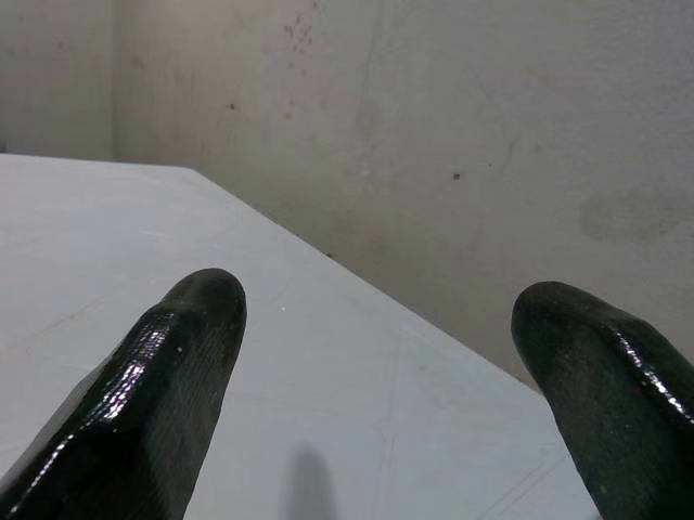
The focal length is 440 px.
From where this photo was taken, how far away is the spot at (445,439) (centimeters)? 24.8 cm
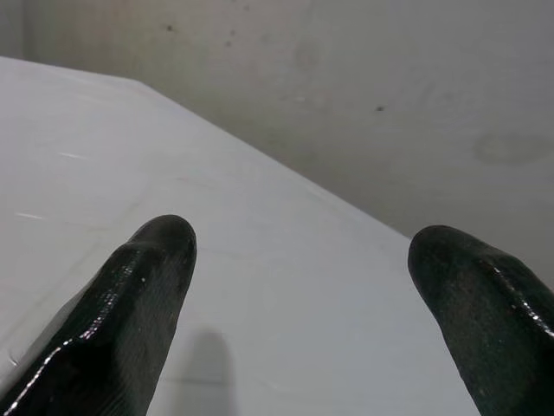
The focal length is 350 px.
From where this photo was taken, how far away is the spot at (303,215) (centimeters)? 35.9 cm
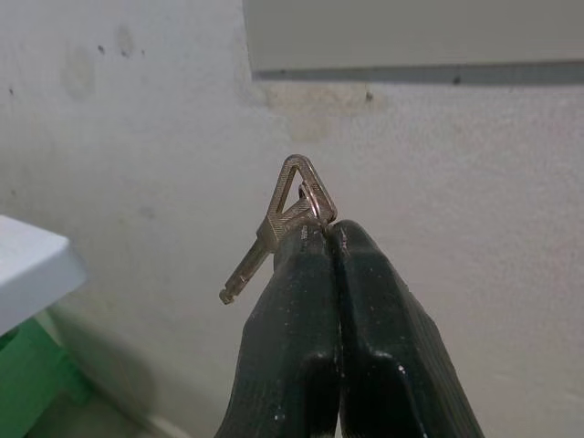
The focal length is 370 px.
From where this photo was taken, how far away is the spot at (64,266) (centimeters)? 32.2 cm
